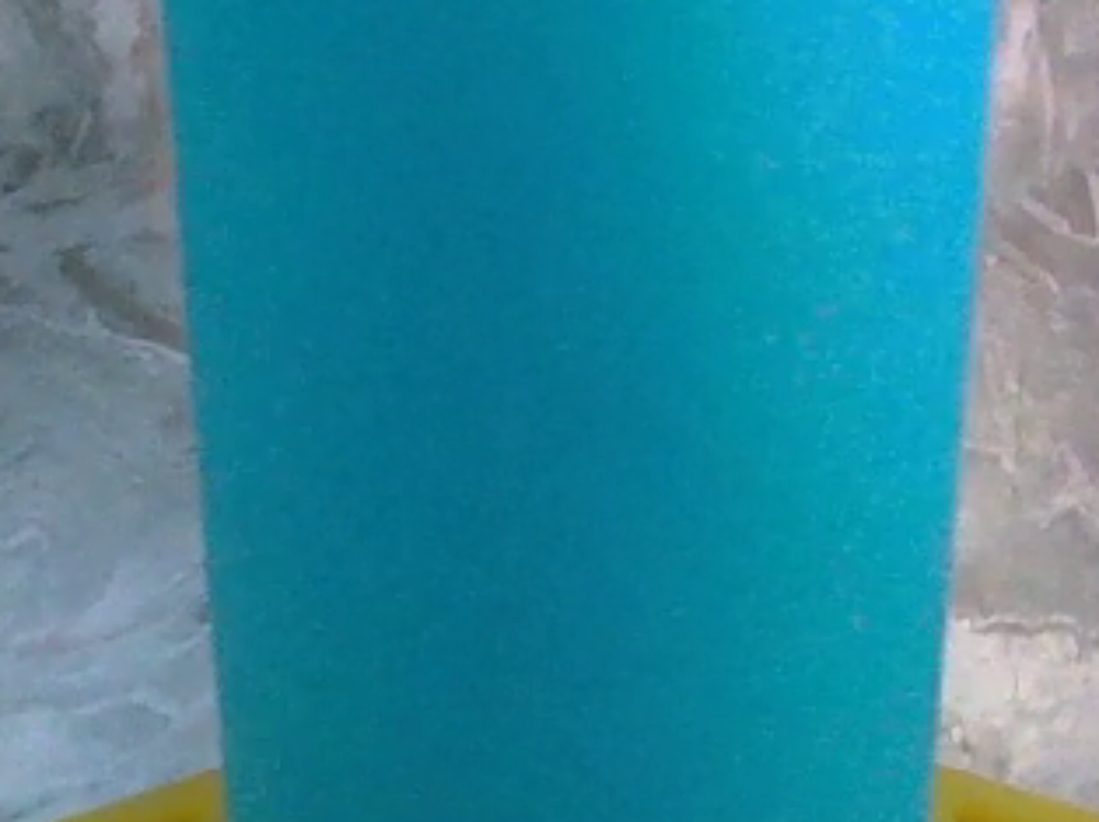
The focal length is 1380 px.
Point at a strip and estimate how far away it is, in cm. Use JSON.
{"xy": [593, 288], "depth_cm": 5.4}
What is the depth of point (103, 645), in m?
0.166
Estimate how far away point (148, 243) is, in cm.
16.0
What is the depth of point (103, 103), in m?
0.154
